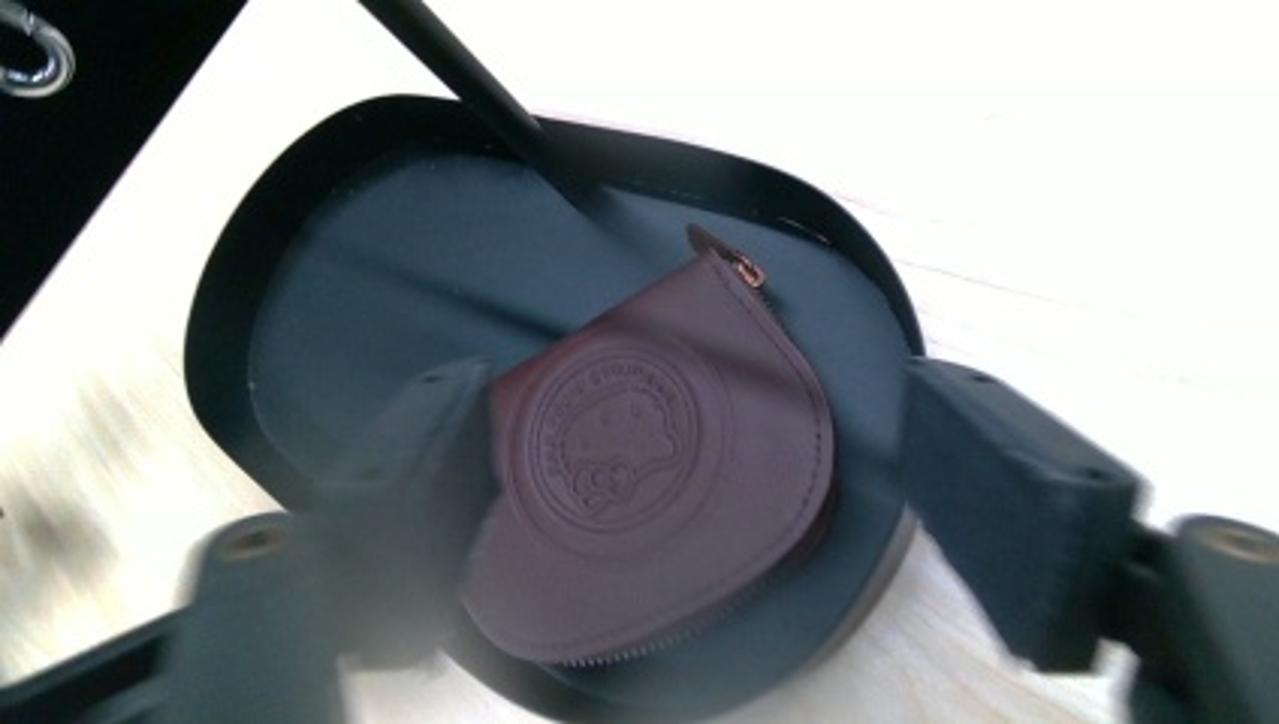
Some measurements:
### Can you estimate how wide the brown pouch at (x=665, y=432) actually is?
Close to 10.5 cm.

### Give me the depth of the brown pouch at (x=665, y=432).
It's 16.2 cm away.

